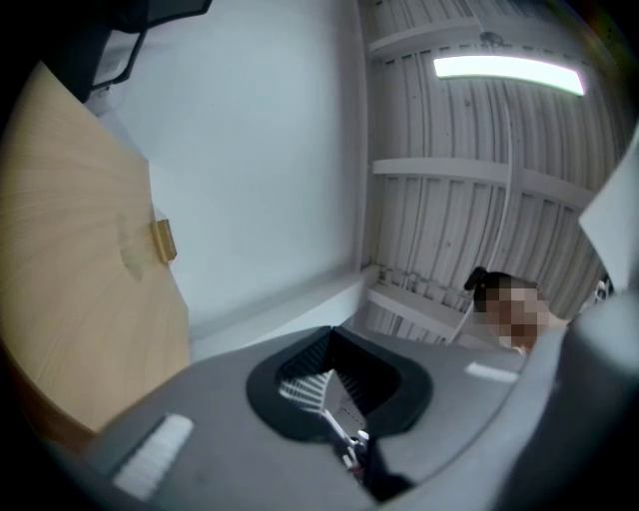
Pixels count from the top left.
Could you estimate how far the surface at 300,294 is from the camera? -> 4.6 ft
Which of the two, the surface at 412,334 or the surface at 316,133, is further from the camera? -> The surface at 412,334
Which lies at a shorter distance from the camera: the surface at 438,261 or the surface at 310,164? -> The surface at 310,164
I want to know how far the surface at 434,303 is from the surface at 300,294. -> 5.1 ft
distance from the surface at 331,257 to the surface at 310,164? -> 3.0 ft
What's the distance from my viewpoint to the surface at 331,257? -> 5.2 ft
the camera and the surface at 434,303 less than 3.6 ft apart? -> Nope
